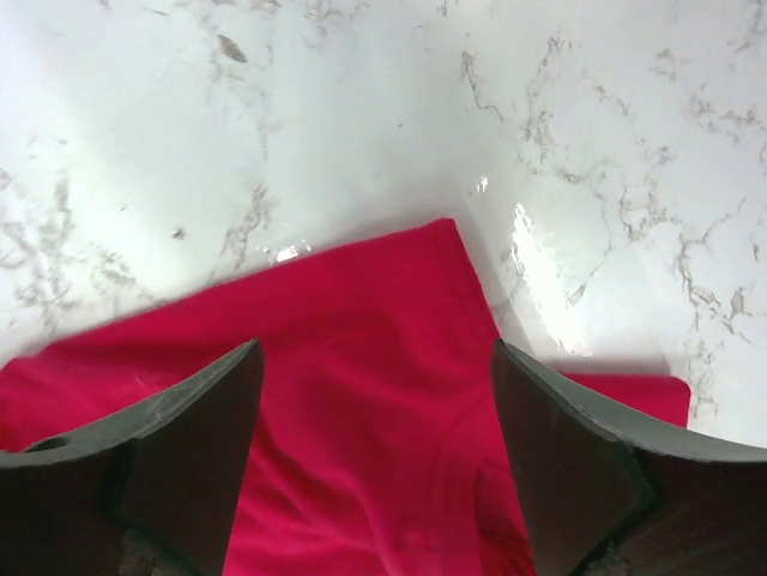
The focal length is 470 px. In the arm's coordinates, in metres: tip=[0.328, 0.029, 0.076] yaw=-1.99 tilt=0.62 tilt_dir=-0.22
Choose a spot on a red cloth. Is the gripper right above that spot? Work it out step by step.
Red cloth: at (379, 474)
Spot straight below the gripper: (392, 308)
Offset right in the image: about -0.006 m
Offset up in the image: about -0.075 m
Image right, in the arm's axes = (cos(yaw), sin(yaw)) = (cos(-1.99), sin(-1.99)) = (-0.407, -0.913)
Image up, in the arm's axes = (-sin(yaw), cos(yaw)) = (0.913, -0.407)
Move = offset right * image right + offset up * image up = -0.006 * (-0.407, -0.913) + (-0.075) * (0.913, -0.407) = (-0.066, 0.036) m
Target = tip + move = (0.328, 0.029) + (-0.066, 0.036) = (0.262, 0.065) m
Length of the move = sqrt((-0.066)^2 + 0.036^2) = 0.075 m
Lined up (within 0.02 m)? 0.075 >= 0.02, so no
